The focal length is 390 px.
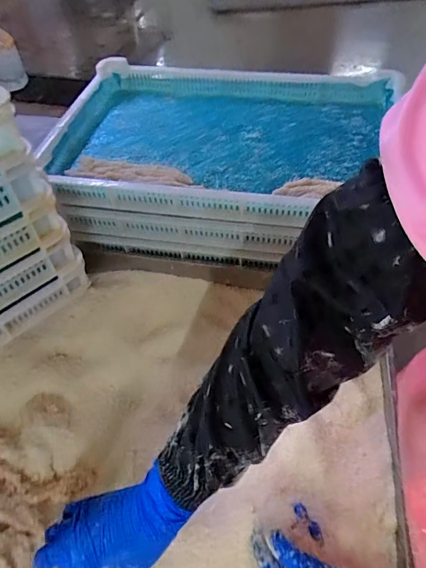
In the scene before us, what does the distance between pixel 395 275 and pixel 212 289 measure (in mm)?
418

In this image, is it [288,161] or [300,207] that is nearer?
[300,207]

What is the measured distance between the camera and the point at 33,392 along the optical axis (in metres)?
0.59

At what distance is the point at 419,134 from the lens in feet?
0.77

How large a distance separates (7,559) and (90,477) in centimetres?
11.2

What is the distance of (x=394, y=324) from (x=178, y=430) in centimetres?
22.0

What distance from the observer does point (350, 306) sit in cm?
29.1

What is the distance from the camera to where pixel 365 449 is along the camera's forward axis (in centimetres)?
49.7

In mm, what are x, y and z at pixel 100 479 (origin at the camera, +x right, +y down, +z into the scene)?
(-141, 243, 491)

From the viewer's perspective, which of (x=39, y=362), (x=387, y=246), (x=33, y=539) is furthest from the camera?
(x=39, y=362)

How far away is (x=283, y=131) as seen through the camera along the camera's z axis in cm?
72.1

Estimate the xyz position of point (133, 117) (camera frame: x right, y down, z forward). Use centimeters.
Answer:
(-15.5, -32.3, 76.4)

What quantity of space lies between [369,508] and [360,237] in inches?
13.31

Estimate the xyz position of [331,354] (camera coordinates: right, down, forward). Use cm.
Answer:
(10.1, 6.0, 33.6)

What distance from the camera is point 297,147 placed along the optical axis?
675 millimetres

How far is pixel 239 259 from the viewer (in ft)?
2.15

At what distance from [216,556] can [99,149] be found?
0.64 meters

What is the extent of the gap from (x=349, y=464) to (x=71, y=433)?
359mm

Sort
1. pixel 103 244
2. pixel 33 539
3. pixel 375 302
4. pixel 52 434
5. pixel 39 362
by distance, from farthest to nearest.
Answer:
pixel 103 244 > pixel 39 362 > pixel 52 434 > pixel 33 539 > pixel 375 302

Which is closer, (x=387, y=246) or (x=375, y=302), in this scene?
(x=387, y=246)

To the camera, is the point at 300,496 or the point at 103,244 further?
the point at 103,244

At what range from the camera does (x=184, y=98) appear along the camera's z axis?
79.6 centimetres

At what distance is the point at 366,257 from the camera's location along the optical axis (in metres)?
0.27
